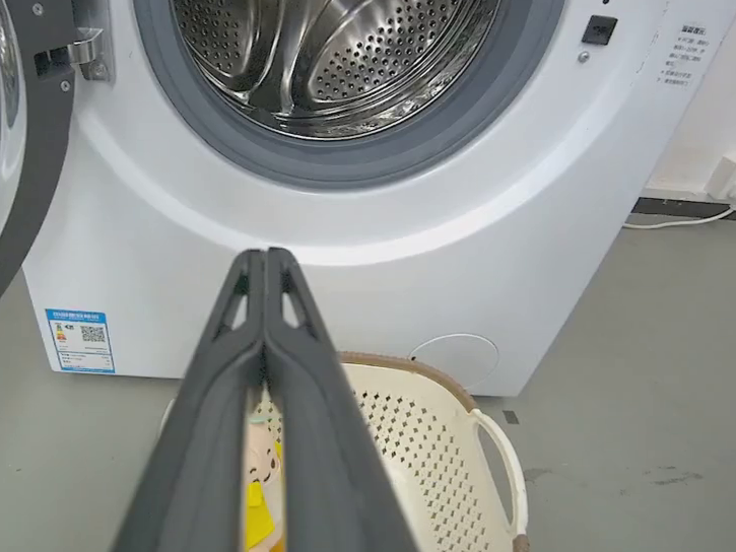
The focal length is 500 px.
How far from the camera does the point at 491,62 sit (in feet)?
1.44

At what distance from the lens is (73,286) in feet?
1.59

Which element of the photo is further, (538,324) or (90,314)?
(538,324)

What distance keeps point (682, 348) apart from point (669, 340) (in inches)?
0.83

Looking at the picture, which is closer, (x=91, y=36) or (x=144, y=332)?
(x=91, y=36)

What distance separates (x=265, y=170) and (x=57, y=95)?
0.19 meters

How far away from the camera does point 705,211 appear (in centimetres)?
122.2

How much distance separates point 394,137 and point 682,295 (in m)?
0.78

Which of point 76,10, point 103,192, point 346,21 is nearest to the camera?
point 76,10

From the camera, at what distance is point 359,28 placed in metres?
0.72

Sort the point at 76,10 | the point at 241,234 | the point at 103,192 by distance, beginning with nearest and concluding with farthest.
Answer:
1. the point at 76,10
2. the point at 103,192
3. the point at 241,234

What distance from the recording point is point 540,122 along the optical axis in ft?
1.52

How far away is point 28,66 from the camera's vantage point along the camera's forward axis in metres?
0.28

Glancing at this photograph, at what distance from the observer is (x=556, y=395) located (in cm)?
76.4

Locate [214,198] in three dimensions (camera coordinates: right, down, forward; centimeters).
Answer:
(-15.0, -7.4, 46.3)

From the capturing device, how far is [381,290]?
544mm

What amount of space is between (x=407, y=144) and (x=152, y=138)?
0.23 m

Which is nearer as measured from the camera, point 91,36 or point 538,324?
point 91,36

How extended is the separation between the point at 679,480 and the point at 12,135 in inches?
31.76

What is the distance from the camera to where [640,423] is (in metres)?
0.76

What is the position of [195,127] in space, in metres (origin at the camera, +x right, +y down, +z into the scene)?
(-0.154, -0.132, 0.416)

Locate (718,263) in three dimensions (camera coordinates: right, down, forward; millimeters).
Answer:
(699, -28, 1118)

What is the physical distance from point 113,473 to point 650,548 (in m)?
0.60
